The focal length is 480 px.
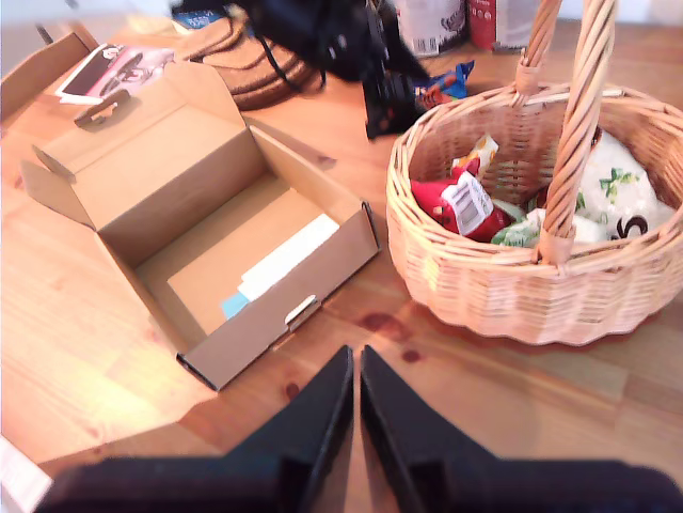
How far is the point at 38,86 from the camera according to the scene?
2.857 ft

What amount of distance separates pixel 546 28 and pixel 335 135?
1.014ft

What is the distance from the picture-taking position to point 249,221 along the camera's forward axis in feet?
1.726

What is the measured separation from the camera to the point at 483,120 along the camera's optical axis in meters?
0.390

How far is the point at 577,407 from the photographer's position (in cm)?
34.1

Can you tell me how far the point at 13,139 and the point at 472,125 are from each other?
0.754m

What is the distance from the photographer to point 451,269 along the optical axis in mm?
311

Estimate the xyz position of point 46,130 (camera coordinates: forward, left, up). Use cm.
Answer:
(76.9, 48.0, 20.3)

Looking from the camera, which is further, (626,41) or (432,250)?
(626,41)

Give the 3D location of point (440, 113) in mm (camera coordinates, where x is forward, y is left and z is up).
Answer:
(379, -71, 114)

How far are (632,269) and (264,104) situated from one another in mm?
526

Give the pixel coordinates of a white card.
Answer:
(287,254)

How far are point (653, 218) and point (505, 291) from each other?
125mm

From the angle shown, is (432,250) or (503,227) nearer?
(432,250)

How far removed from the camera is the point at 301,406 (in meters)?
0.095

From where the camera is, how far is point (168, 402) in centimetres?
41.7

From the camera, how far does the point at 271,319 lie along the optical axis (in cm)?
40.0

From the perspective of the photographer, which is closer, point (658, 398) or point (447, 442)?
point (447, 442)
